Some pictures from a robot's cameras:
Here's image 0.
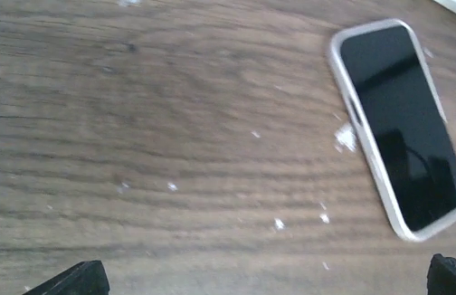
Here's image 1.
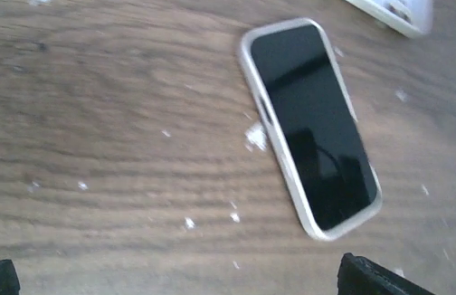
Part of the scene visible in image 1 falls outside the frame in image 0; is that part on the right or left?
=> right
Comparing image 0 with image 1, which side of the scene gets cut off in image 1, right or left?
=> left
